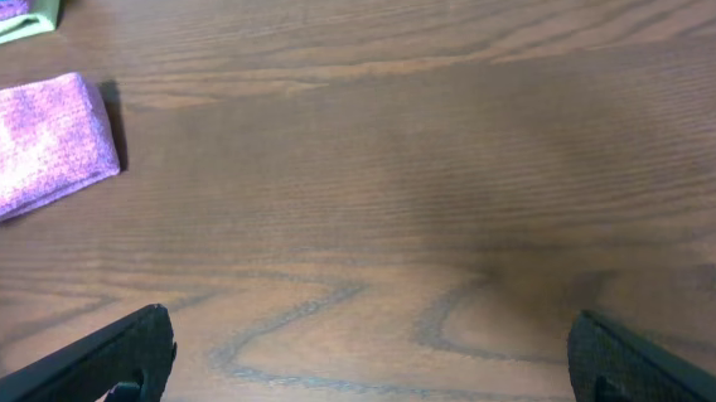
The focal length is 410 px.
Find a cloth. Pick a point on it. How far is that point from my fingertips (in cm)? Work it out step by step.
Where the fingertips would meet: at (364, 341), depth ~ 9.5 cm
Cloth: at (39, 143), depth ~ 35.4 cm
Ahead = object depth - fingertip depth = 35.4 - 9.5 = 25.9 cm
Right of the fingertips ~ -28.5 cm
Down from the fingertips ~ -7.7 cm
Distance = sqrt(ahead**2 + right**2 + down**2) = sqrt(25.9**2 + (-28.5)**2 + (-7.7)**2) = 39.3 cm
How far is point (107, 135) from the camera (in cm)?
36.7
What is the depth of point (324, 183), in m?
0.32
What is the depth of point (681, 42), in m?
0.32
